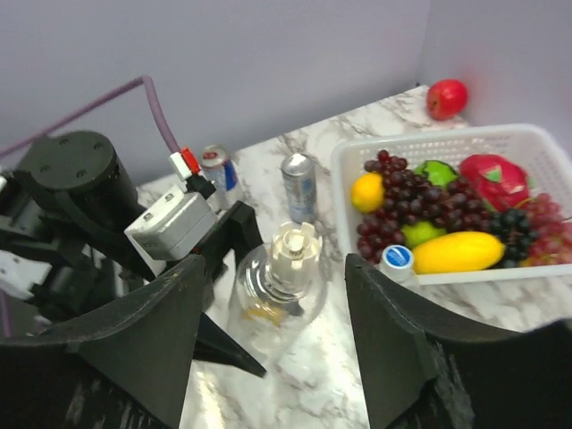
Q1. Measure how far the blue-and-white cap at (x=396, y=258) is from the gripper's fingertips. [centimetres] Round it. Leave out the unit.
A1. 23

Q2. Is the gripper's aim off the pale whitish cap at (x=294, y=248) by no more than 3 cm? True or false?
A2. False

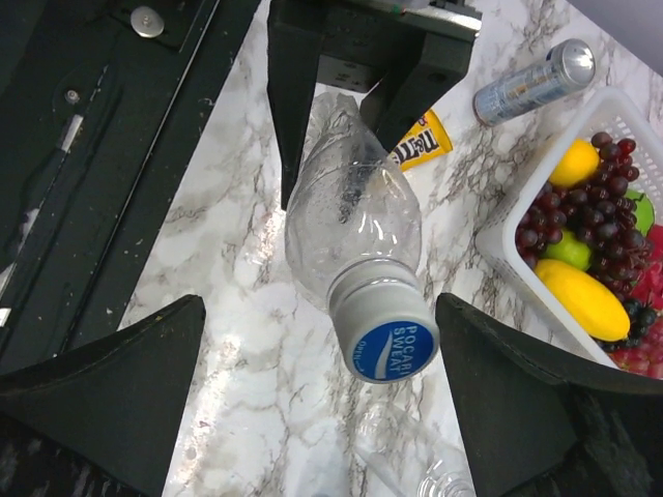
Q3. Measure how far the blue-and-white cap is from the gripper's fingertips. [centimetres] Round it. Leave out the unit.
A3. 4

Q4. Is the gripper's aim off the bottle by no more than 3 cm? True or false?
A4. True

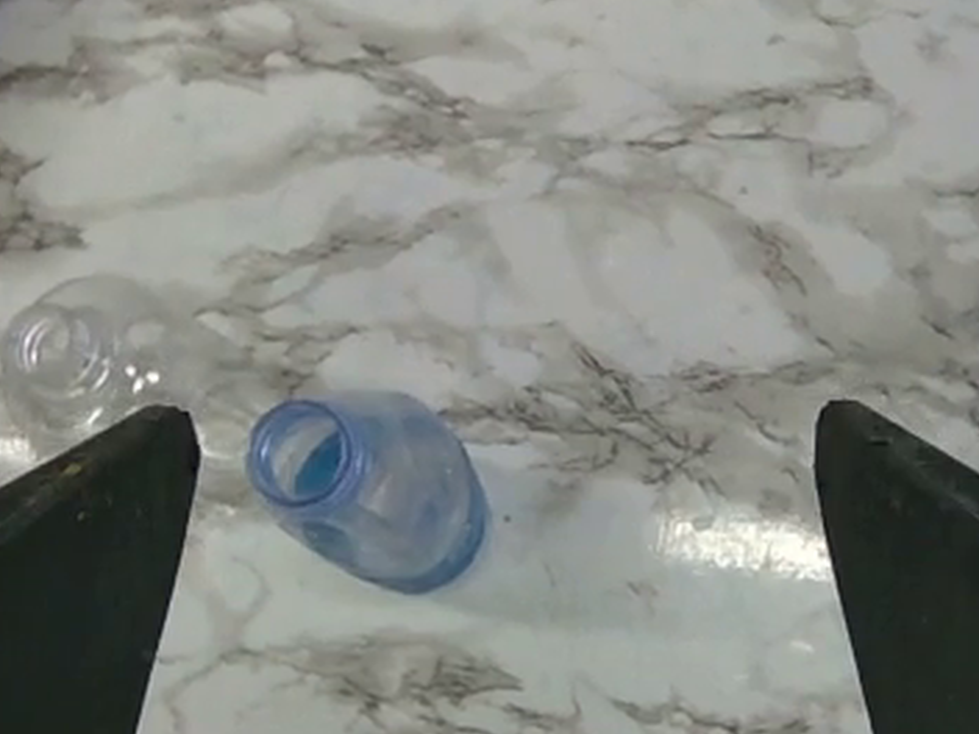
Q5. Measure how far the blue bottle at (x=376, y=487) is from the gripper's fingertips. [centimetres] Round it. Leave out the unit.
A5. 16

